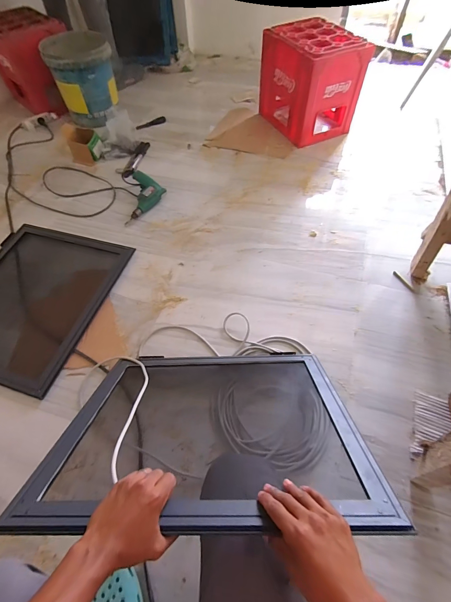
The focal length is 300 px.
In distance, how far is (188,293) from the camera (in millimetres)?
1045

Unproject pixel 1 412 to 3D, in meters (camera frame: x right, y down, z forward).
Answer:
(-0.623, 0.311, 0.848)

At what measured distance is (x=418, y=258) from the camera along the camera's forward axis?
3.230 feet

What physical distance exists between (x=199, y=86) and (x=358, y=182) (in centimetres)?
135.3

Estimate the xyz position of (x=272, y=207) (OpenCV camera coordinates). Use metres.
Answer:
(0.198, -0.395, 1.287)

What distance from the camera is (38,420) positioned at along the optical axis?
0.820 m

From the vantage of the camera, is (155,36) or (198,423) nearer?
(198,423)

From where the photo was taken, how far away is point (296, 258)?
43.28 inches

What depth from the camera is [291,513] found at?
0.387 metres

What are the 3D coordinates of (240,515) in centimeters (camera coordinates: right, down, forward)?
(2.1, 29.6, 42.0)

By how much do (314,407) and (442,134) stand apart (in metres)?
1.517

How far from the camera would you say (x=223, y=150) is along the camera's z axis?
1.553 m

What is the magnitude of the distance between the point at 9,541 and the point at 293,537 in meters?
0.713

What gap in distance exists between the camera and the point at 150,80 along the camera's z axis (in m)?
2.152

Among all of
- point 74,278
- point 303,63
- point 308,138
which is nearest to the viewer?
point 74,278

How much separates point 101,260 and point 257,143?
1006 mm

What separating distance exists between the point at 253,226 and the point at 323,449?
829mm

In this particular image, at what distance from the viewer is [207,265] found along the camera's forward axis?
1.107m

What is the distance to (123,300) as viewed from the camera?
1.045m

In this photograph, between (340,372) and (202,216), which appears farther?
(202,216)

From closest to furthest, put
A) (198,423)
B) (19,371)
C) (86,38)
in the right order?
(198,423)
(19,371)
(86,38)

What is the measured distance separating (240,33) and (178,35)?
47.9 cm

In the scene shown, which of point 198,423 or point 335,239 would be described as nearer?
point 198,423
